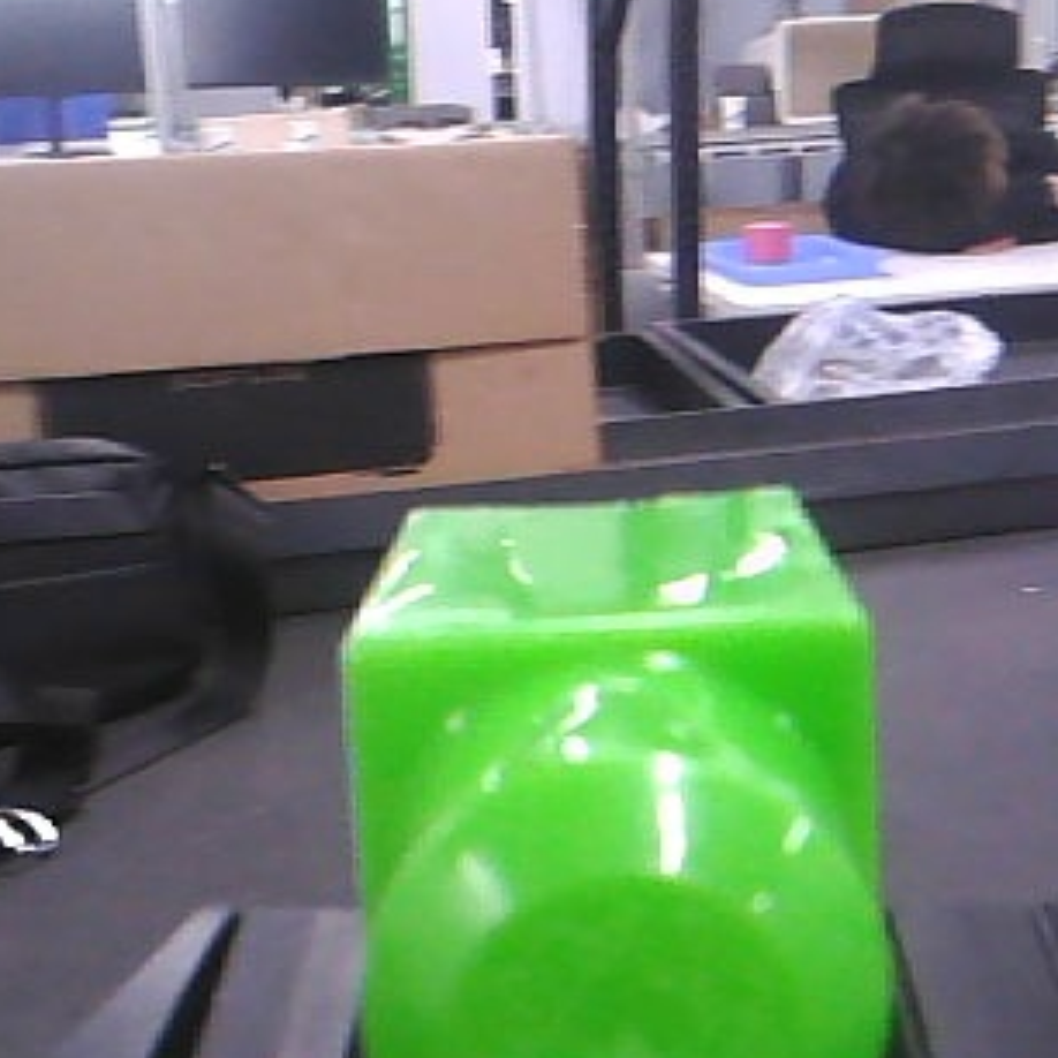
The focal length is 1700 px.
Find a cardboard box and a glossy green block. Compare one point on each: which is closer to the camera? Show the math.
Cardboard box: pixel (340, 316), depth ≈ 104.6 cm
Glossy green block: pixel (610, 703), depth ≈ 9.4 cm
Compare the depths: 9.4 < 104.6
Closer: glossy green block
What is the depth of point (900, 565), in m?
1.119
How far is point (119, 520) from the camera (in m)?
0.916
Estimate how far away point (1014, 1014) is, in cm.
9.4
